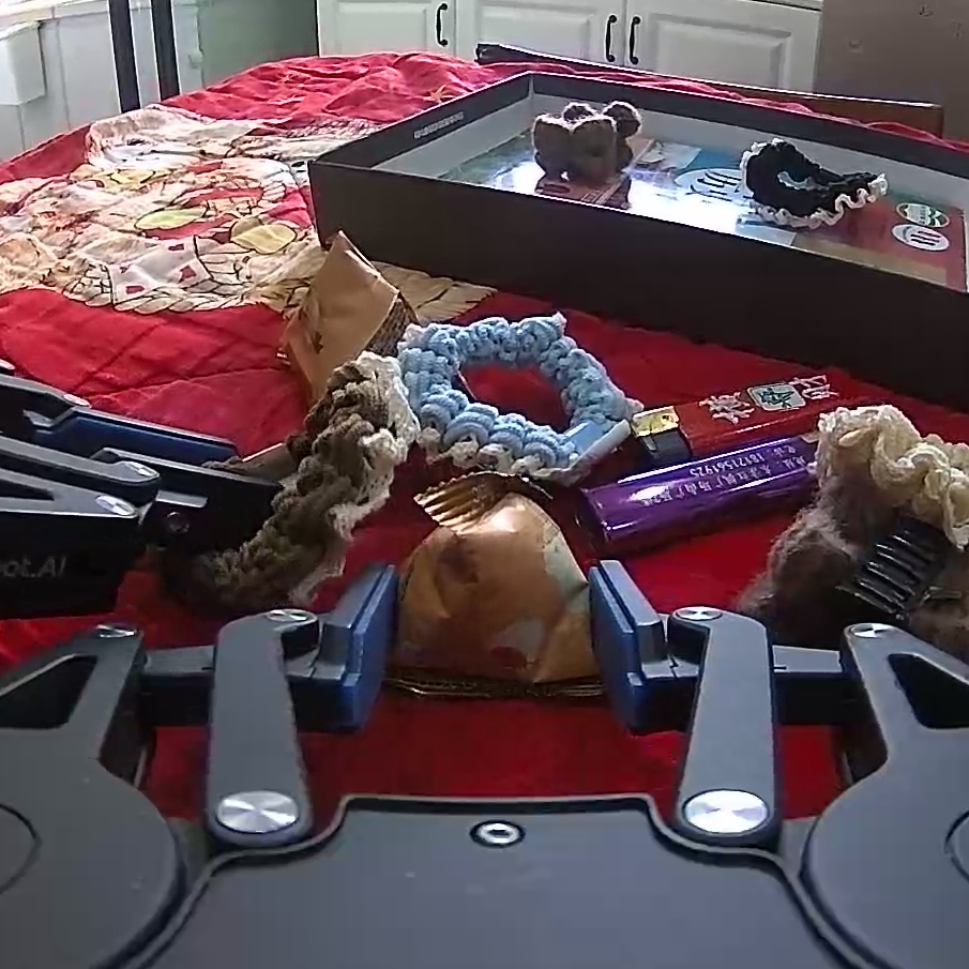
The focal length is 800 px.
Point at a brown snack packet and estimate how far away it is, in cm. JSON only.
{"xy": [490, 593], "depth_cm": 13.0}
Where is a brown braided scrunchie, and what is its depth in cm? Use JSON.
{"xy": [360, 429], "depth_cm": 15.6}
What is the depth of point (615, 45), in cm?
172.0
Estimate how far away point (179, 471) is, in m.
0.150
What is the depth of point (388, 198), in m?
0.311
